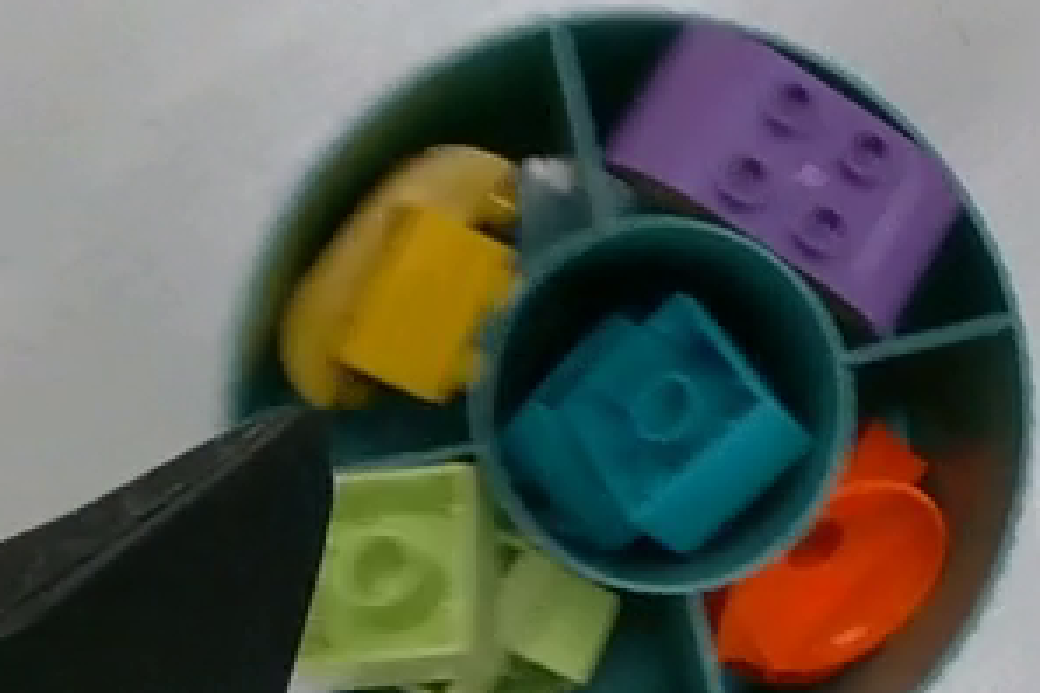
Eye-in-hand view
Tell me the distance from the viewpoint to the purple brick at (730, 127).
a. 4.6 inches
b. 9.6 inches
b.
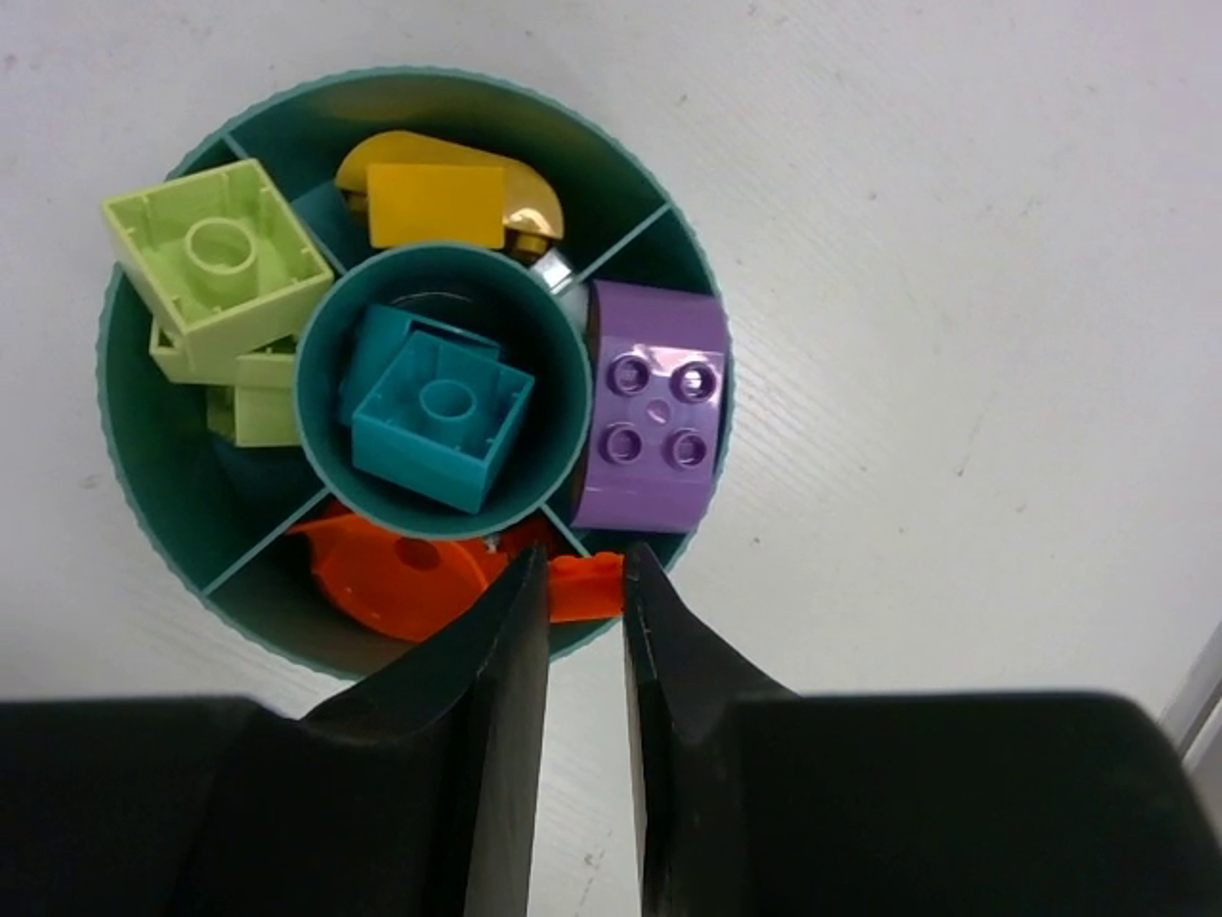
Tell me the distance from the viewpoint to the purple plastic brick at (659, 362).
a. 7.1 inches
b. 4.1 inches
a.
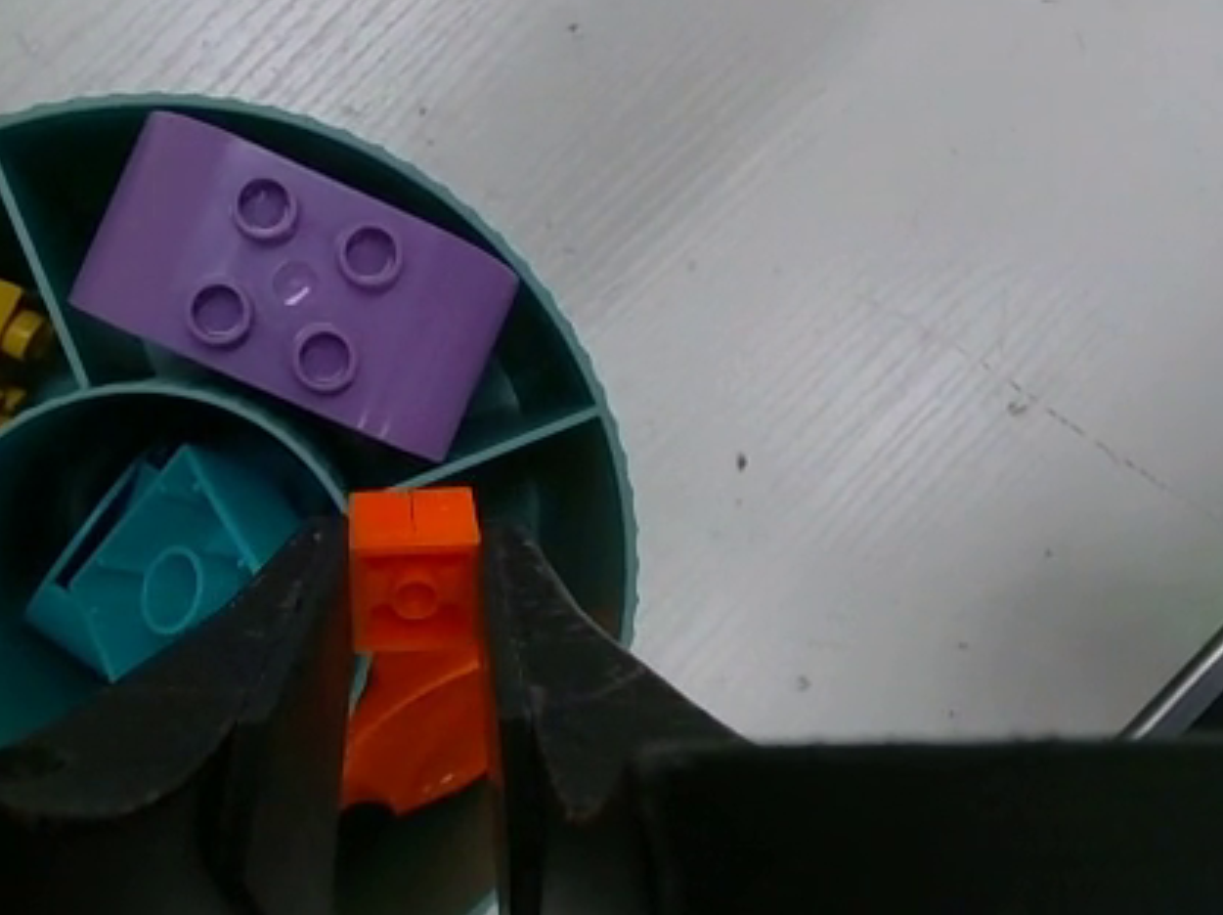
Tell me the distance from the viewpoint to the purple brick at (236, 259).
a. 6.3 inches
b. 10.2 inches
a.
